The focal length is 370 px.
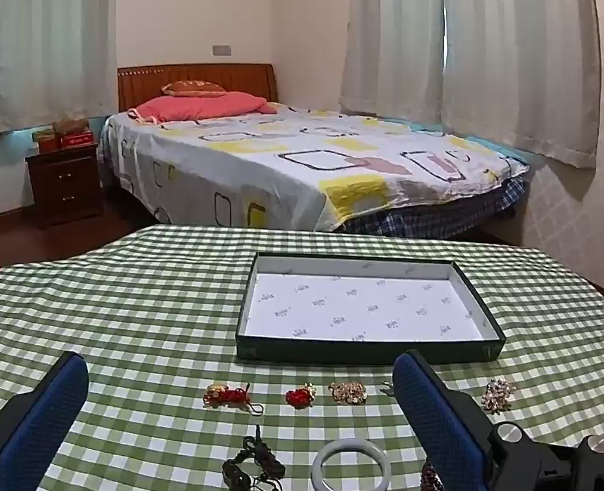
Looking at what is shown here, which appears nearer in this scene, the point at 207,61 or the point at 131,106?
the point at 131,106

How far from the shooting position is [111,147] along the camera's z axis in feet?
6.62

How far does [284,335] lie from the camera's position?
443mm

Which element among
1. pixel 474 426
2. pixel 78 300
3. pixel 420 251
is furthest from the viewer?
pixel 420 251

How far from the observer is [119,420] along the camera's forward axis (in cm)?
29.6

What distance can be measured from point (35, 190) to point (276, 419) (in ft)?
7.15

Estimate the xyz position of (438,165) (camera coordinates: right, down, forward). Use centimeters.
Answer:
(51.5, -29.3, 128.4)

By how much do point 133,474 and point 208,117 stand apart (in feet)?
7.13

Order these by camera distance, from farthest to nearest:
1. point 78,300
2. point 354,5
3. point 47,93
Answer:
point 354,5, point 47,93, point 78,300

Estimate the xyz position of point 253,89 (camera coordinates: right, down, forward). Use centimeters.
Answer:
(-37.2, -132.0, 289.5)

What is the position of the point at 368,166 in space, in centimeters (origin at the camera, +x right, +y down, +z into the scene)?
(19.0, -21.9, 101.1)

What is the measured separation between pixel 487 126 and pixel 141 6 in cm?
241.3

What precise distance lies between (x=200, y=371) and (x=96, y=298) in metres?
0.23

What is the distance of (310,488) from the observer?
258mm

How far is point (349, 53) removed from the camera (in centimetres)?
222.3

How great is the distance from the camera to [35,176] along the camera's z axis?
5.691 feet

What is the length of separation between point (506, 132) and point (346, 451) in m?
1.82

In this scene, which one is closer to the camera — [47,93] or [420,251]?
[420,251]

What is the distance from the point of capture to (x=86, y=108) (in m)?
2.01

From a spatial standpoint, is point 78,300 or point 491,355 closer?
point 491,355

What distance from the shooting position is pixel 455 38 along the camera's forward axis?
66.07 inches

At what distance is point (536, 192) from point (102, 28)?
2789mm

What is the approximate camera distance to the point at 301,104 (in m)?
2.85
